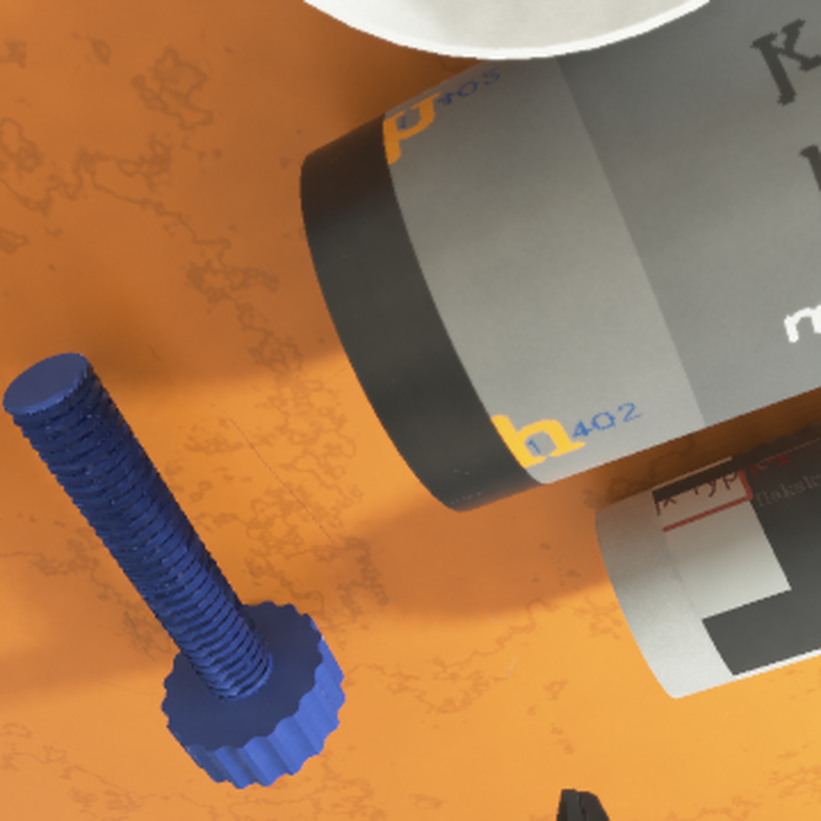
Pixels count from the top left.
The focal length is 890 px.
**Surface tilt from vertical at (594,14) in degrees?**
Approximately 6°.

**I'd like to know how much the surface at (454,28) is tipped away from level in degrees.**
Approximately 84°.

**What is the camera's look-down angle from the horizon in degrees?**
Approximately 52°.

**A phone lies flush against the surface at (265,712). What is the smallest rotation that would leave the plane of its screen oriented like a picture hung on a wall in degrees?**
Approximately 0°.

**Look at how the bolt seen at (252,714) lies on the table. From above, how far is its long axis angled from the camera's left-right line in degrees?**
Approximately 74°.

